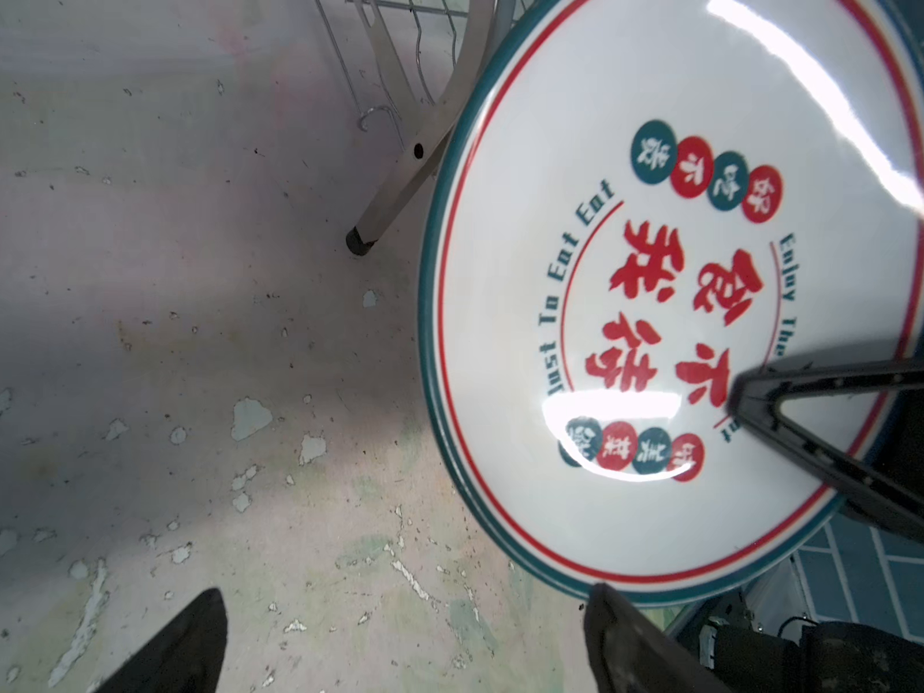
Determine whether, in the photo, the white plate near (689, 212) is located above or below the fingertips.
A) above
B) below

A)

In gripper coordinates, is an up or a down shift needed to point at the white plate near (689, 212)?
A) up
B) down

A)

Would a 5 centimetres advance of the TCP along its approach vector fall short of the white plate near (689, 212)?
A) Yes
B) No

A)

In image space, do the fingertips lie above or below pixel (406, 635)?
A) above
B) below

A)

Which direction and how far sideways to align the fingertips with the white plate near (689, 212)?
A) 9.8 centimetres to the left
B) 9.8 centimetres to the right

B)

